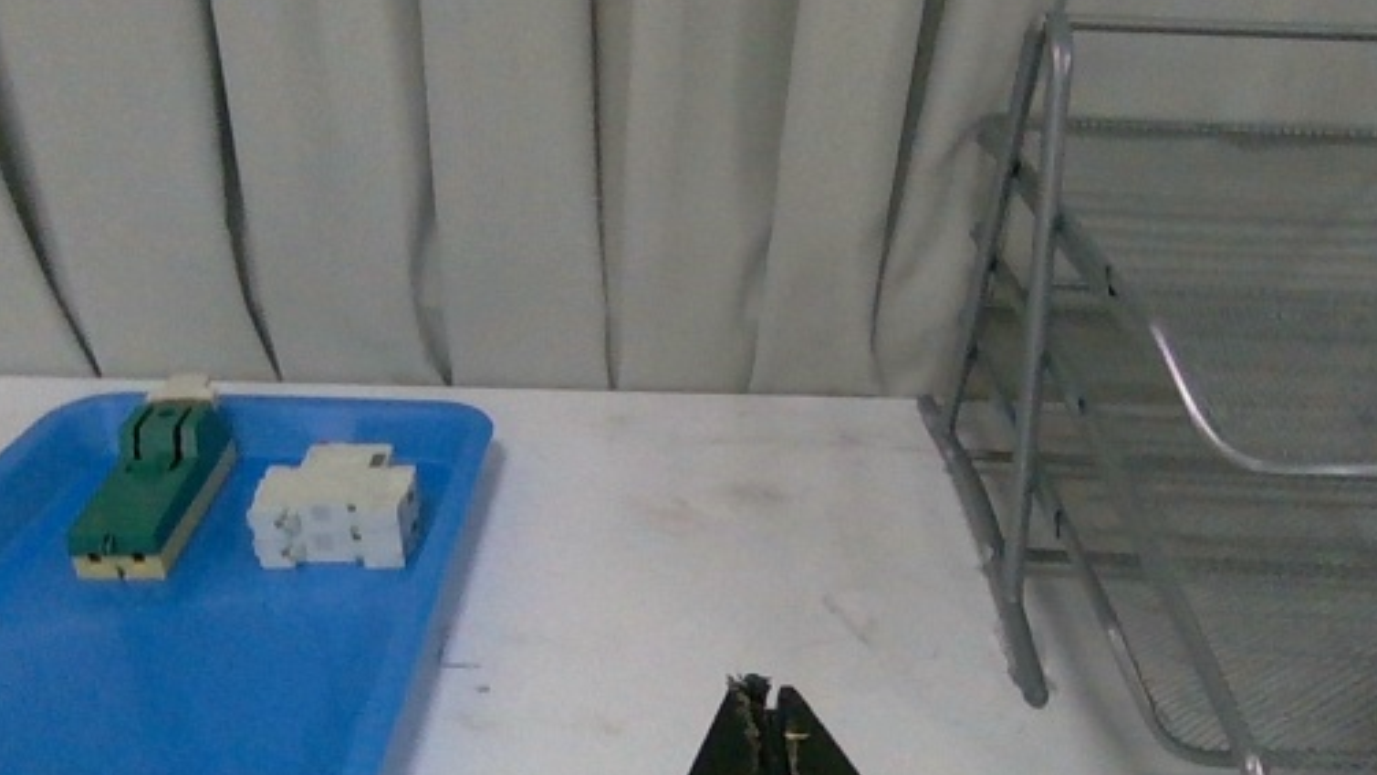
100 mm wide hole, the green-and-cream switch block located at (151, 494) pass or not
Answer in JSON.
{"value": true}
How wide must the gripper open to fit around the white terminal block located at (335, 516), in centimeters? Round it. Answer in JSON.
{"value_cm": 8}
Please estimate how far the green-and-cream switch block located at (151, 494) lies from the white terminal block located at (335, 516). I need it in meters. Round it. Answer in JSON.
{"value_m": 0.10}
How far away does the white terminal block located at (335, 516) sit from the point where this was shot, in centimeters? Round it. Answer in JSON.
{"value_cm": 54}
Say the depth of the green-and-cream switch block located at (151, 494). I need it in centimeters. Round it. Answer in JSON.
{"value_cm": 56}
